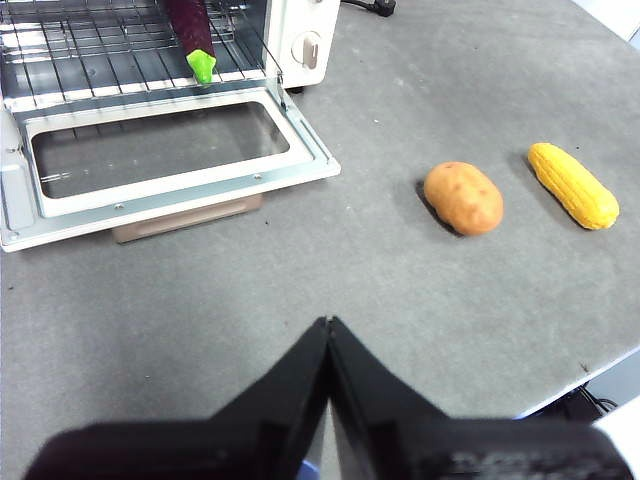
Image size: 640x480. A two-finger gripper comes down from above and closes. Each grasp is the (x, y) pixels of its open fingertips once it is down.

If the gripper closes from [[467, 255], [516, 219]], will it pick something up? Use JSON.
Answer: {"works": false, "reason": "slips"}

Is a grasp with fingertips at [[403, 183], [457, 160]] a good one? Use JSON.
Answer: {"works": false, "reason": "slips"}

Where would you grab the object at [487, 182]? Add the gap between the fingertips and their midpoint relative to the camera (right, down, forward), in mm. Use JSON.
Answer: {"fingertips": [[428, 211], [507, 214]], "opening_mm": 90, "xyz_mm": [148, -29, 477]}

